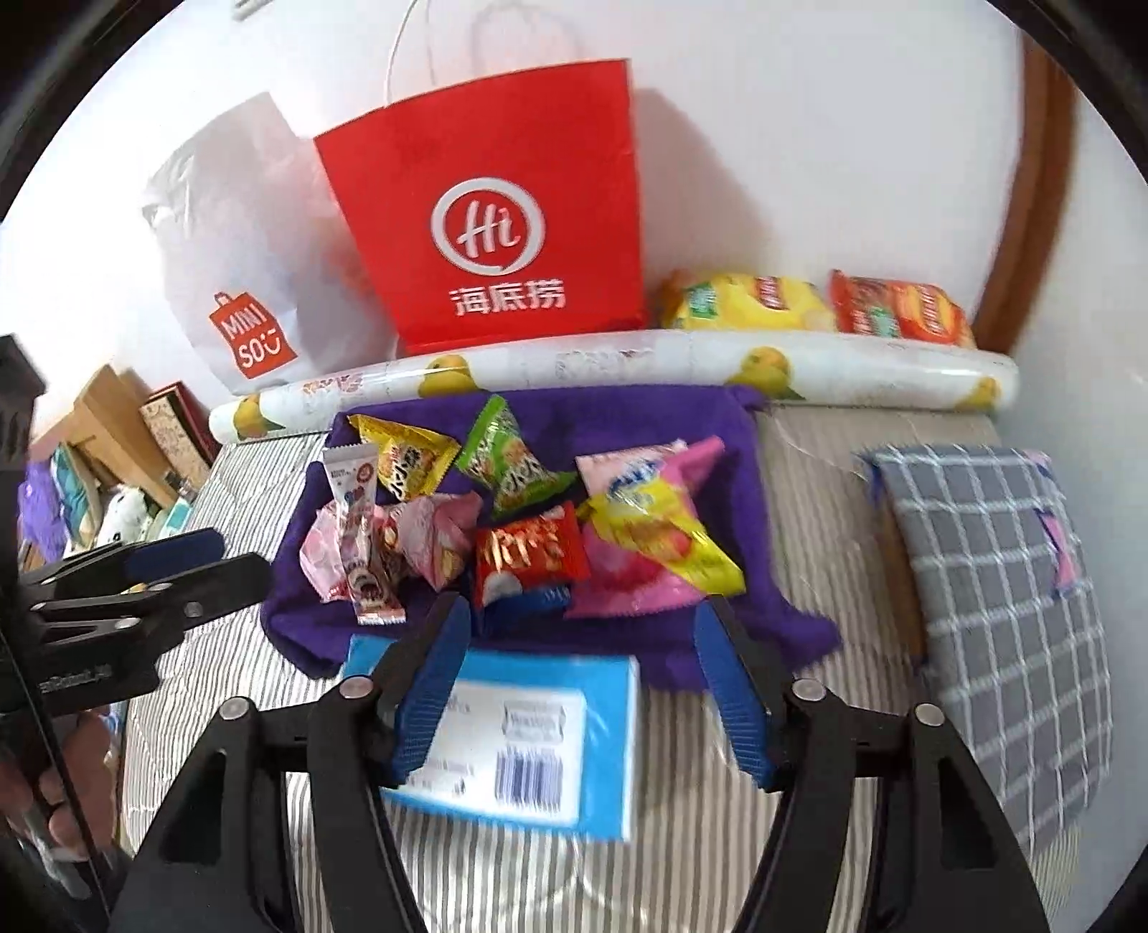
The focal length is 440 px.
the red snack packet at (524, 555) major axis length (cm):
6
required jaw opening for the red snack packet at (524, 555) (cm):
4
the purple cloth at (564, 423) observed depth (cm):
34
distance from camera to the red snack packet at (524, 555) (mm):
246
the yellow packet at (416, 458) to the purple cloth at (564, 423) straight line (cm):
12
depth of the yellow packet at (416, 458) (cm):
33
